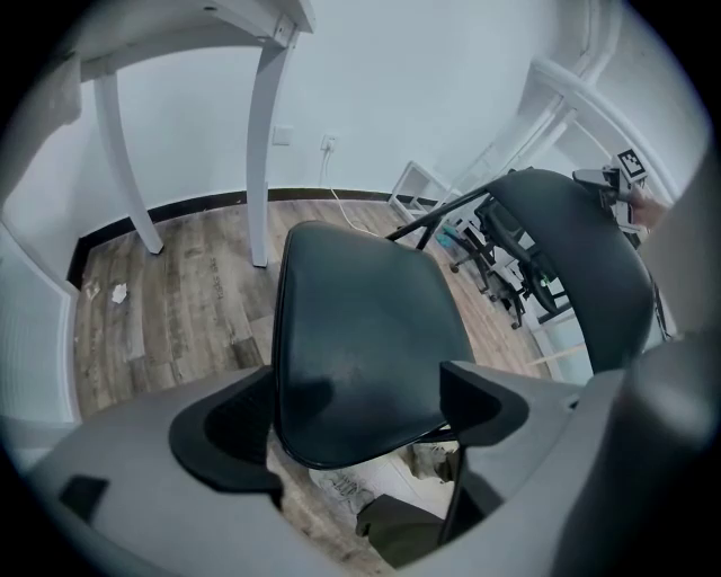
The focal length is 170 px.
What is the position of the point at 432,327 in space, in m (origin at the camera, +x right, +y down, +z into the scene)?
(0.136, 0.076, 0.292)

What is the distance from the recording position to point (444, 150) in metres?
1.173

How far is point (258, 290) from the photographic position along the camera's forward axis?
1.991ft

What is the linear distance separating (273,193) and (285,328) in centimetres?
94.2

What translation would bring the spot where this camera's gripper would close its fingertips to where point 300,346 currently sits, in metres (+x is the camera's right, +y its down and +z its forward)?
(-0.075, 0.017, 0.075)

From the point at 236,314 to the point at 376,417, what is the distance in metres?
0.579

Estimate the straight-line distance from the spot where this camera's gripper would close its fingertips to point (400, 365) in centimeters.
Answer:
14.0

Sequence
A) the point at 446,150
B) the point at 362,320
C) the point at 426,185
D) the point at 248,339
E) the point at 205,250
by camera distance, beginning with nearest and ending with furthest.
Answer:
1. the point at 362,320
2. the point at 248,339
3. the point at 205,250
4. the point at 446,150
5. the point at 426,185

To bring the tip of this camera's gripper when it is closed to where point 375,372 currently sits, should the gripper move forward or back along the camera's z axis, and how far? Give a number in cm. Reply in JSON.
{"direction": "forward", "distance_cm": 9.6}

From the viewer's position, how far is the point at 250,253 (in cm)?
66.8

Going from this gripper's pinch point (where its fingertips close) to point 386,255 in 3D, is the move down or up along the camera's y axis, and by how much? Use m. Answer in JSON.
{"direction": "up", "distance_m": 0.116}

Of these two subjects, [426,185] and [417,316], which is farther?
[426,185]

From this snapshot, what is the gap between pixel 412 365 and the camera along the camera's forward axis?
233 mm

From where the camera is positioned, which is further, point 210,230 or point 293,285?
point 210,230

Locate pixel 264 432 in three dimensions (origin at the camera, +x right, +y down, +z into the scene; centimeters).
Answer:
(-6.1, 9.5, 8.1)

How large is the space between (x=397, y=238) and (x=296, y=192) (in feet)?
2.651

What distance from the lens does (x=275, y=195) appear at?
33.42 inches

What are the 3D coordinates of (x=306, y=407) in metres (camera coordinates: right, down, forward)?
(-0.054, 0.129, 0.154)

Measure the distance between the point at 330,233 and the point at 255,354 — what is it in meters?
0.474

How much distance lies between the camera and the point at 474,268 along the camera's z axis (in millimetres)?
1547

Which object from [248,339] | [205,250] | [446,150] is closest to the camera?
[248,339]

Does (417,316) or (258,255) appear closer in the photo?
(417,316)

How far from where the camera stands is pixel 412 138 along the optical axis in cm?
94.1

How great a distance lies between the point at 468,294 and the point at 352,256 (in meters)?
1.301

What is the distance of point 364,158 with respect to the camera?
94.3 cm

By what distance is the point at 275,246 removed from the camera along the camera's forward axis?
0.739 meters

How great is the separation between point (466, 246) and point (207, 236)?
6.170 ft
